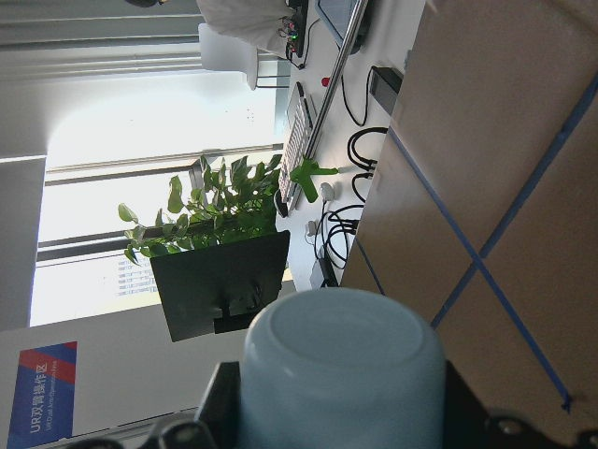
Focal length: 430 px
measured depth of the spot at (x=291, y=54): 1206 mm
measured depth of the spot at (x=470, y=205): 473 mm
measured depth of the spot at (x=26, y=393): 2263 mm
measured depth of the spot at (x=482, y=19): 414 mm
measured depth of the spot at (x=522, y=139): 392 mm
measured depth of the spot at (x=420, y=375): 111 mm
